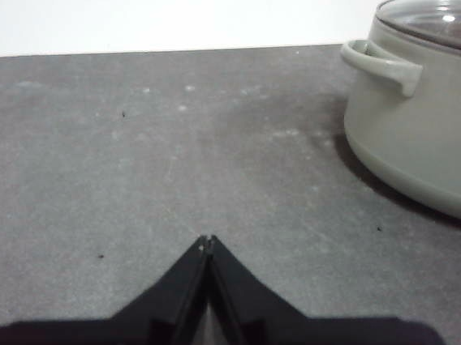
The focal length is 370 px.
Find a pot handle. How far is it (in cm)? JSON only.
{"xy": [359, 52], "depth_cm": 30.5}
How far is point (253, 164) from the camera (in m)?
0.374
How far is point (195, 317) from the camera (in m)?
0.100
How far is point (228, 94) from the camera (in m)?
0.521
